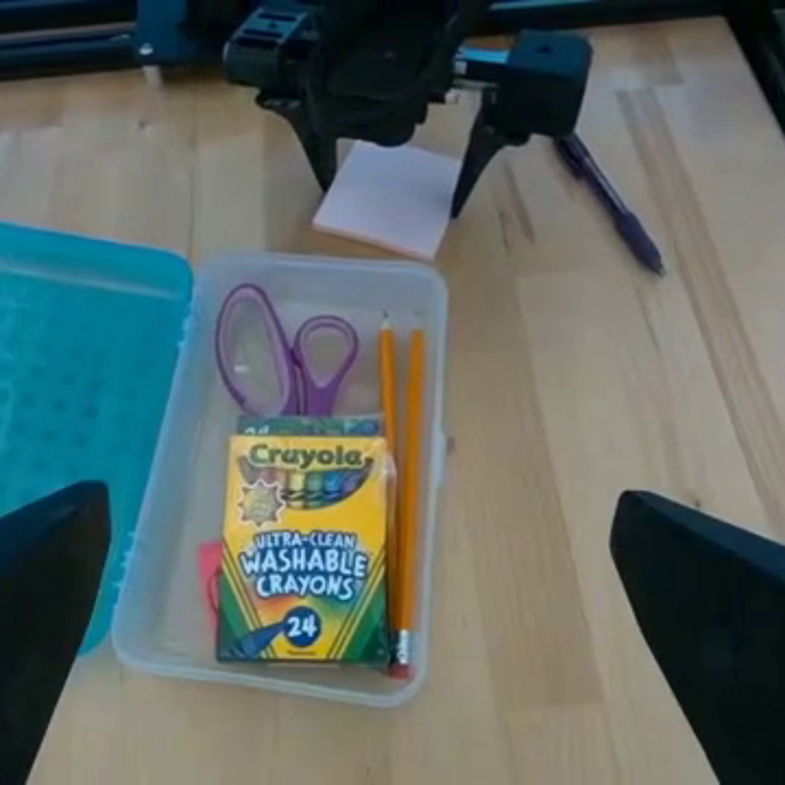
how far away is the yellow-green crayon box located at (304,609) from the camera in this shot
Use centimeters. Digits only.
28.8
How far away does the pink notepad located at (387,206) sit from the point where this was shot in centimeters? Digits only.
42.8
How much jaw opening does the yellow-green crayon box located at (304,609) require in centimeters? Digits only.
6.9
